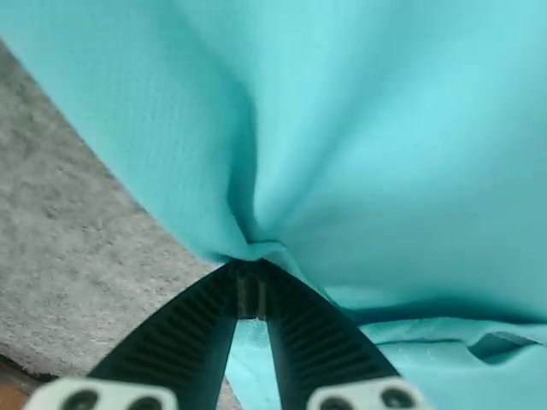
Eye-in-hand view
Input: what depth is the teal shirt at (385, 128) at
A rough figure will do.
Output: That's 9 cm.
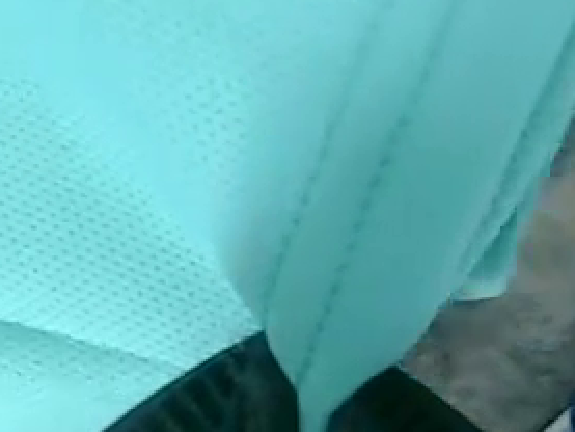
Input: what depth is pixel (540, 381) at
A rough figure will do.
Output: That's 18 cm.
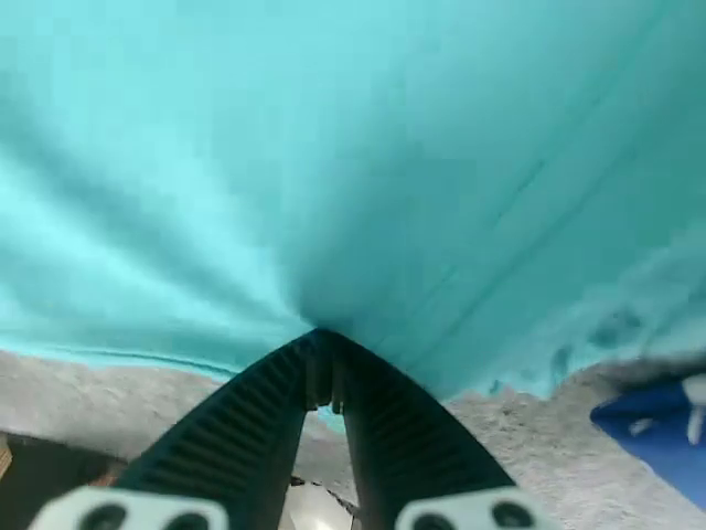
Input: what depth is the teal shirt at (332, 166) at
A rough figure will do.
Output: That's 10 cm.
